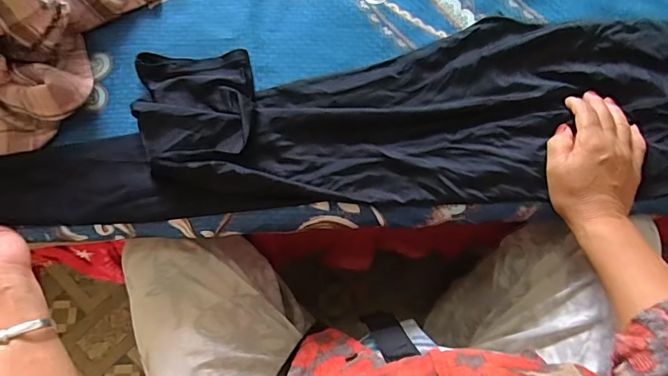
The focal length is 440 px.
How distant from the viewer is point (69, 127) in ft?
1.453

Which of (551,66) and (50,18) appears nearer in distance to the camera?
(50,18)

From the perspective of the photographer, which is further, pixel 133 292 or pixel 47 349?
pixel 133 292

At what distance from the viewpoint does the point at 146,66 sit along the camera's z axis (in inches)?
17.96

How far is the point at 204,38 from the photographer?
469 millimetres

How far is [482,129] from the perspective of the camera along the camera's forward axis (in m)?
0.442

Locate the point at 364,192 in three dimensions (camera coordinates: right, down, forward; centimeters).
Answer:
(2.9, 0.3, 41.4)

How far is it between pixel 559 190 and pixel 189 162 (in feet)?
1.146

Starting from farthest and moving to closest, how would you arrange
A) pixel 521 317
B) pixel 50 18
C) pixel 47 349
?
1. pixel 521 317
2. pixel 50 18
3. pixel 47 349

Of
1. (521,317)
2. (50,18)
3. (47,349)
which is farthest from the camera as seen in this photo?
(521,317)

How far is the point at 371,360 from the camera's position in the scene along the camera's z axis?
1.255 feet

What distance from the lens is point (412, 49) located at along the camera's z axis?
0.483 meters

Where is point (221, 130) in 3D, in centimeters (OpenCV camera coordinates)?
(-10.7, -5.6, 42.3)

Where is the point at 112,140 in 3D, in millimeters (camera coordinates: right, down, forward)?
(-212, -46, 429)

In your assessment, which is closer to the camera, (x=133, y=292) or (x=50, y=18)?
(x=50, y=18)

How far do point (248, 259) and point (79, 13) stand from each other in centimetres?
31.8

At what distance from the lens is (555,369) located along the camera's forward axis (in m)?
0.293

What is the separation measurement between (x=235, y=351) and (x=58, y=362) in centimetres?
15.7

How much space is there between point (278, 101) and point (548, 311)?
0.355m

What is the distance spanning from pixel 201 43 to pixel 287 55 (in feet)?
0.300

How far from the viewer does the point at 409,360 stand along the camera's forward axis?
0.304m

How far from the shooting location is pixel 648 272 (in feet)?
1.147

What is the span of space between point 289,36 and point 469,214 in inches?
10.59
